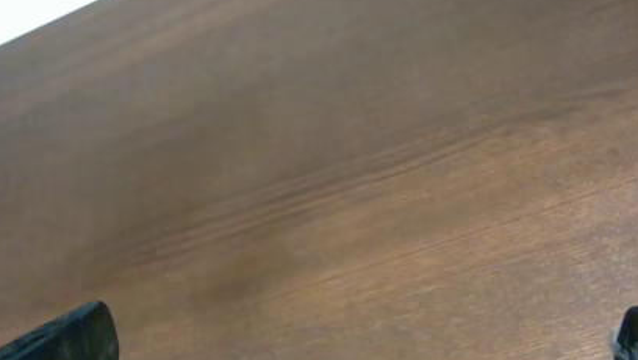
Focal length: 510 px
Of pixel (x=254, y=111) and pixel (x=446, y=149), the camera is farther from pixel (x=254, y=111).
Of pixel (x=393, y=310) and pixel (x=155, y=356), the camera is farther from pixel (x=155, y=356).
Of pixel (x=413, y=11) and pixel (x=519, y=147), the camera is farther from pixel (x=413, y=11).
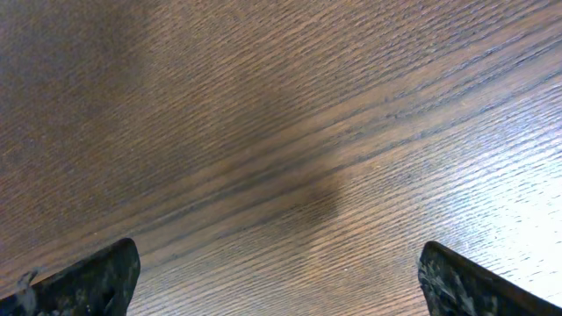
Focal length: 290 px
Of pixel (x=134, y=118) and pixel (x=444, y=280), the camera is farther from pixel (x=134, y=118).
Of pixel (x=526, y=122) and pixel (x=160, y=26), the camera is farther from pixel (x=160, y=26).
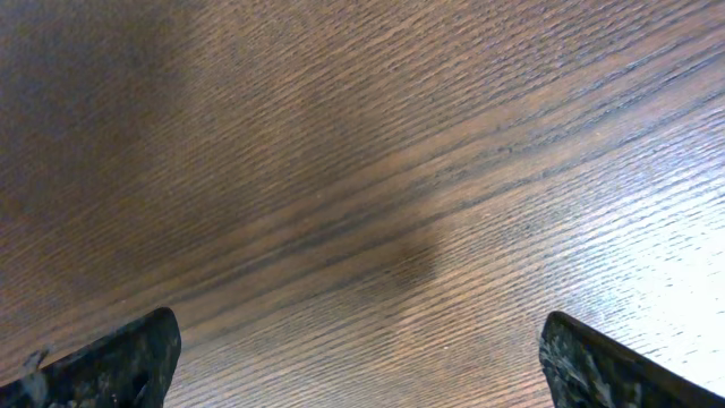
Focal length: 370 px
Of pixel (x=683, y=210) and pixel (x=44, y=150), the camera is farther from pixel (x=44, y=150).
Of pixel (x=693, y=19) and pixel (x=606, y=380), the camera is farther from pixel (x=693, y=19).
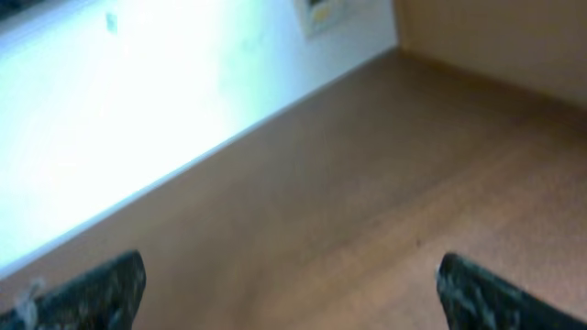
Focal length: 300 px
Of pixel (x=233, y=186) and pixel (x=450, y=302), the camera is farther from pixel (x=233, y=186).
Of pixel (x=582, y=220) and pixel (x=33, y=186), the camera is farther from pixel (x=33, y=186).
